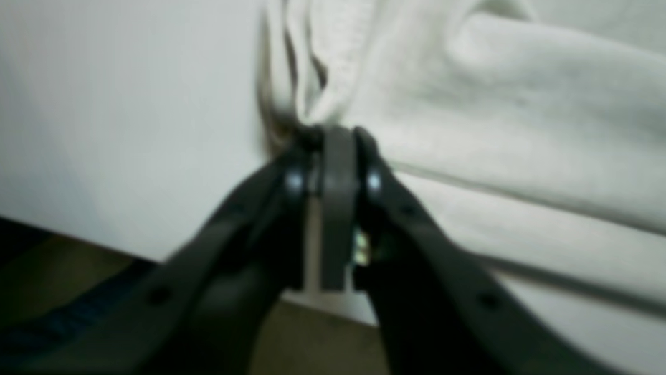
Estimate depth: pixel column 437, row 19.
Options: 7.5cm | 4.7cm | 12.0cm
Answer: 12.0cm
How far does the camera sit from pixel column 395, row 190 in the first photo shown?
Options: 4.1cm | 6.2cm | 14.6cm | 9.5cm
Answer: 9.5cm
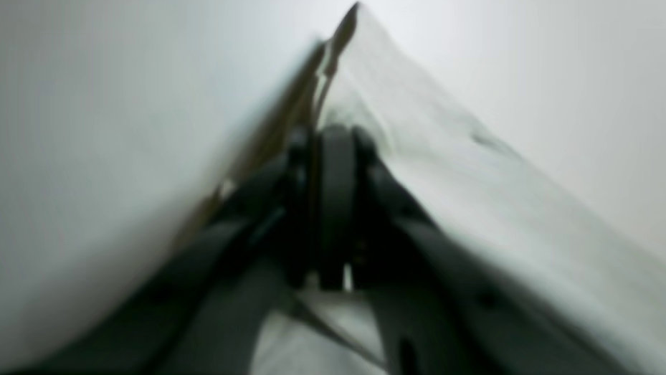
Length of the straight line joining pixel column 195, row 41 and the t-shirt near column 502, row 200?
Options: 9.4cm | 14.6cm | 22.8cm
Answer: 14.6cm
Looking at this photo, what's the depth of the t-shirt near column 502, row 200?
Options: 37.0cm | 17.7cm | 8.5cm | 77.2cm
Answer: 17.7cm
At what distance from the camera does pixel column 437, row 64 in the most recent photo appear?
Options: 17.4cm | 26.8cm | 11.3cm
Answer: 17.4cm
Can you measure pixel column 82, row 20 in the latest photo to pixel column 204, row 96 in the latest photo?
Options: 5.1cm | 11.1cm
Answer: 5.1cm
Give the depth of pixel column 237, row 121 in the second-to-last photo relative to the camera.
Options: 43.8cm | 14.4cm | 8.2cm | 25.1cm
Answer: 14.4cm
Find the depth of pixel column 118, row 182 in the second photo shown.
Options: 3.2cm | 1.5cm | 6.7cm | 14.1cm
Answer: 14.1cm
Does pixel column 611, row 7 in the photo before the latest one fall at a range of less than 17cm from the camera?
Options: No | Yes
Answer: Yes
